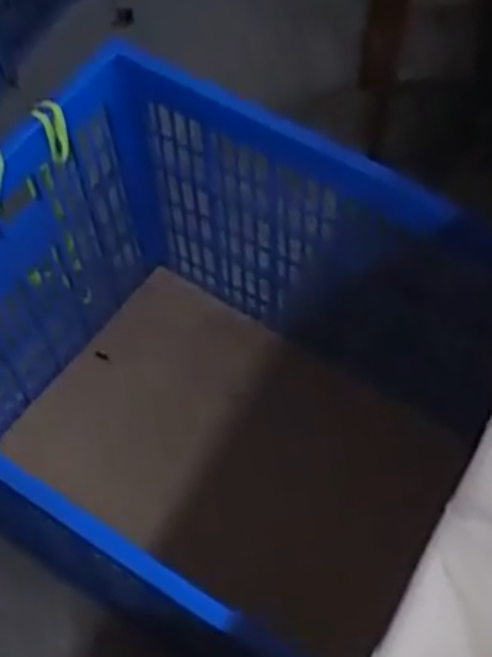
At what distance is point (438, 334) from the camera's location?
134.7 cm

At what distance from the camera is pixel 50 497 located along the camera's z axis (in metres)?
1.00

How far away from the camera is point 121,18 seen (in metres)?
2.06

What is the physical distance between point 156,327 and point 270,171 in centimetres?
36.0

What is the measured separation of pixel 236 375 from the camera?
157.1cm

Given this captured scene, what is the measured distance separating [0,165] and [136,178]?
1.165ft

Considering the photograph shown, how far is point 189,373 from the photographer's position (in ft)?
5.17

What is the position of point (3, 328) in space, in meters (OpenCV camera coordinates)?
(-0.375, 0.002, 1.448)

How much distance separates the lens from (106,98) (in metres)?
1.42

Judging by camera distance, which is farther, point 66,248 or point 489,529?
point 66,248

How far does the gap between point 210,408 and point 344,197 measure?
0.47 meters

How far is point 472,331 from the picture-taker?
1.30m

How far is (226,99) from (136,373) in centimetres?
48.6

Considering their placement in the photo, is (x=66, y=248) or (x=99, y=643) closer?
(x=99, y=643)

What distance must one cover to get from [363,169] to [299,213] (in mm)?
167

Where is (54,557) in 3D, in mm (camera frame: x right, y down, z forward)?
(-282, 335, 1331)

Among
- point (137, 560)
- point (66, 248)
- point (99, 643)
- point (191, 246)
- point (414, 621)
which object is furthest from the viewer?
point (191, 246)

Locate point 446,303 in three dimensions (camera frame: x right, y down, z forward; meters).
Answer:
(0.276, -0.032, 1.299)

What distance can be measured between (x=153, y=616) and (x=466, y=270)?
639mm

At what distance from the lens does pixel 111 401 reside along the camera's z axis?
157.2 cm

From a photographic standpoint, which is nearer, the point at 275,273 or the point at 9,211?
the point at 9,211

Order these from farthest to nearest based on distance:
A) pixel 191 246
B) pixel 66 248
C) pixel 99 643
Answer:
pixel 191 246, pixel 66 248, pixel 99 643

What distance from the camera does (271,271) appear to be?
1490mm
